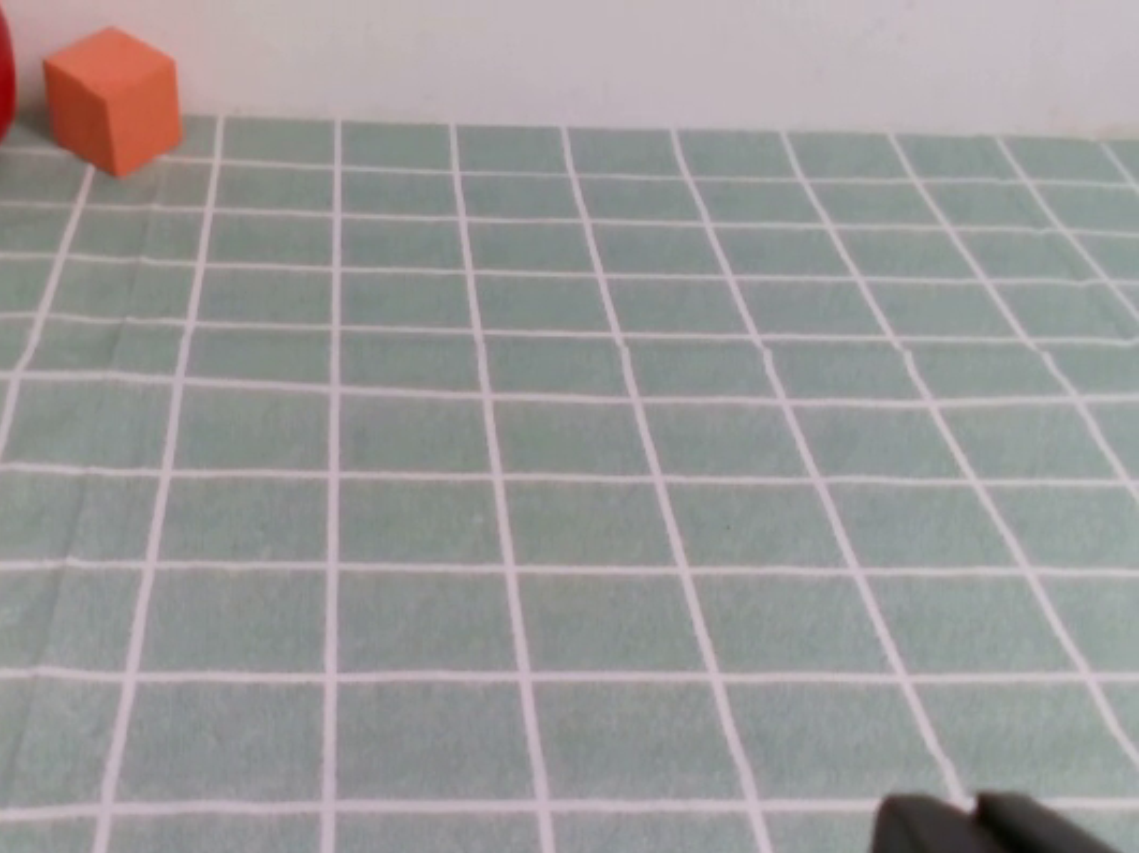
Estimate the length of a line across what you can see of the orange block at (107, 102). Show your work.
Actual size ≈ 4.9 cm
Opposite edges: (50, 109), (176, 95)
Size in the image = sqrt((176 - 50)^2 + (109 - 95)^2) = 127 px
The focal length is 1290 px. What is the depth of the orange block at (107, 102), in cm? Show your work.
Depth = focal length * actual size / size in the image = 1290 * 4.9 / 127 = 49.8 cm
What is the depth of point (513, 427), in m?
0.411
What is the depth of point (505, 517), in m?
0.378
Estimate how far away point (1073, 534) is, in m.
0.393
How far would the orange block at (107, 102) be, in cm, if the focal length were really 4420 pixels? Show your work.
Depth = focal length * actual size / size in the image = 4420 * 4.9 / 127 = 170.5 cm
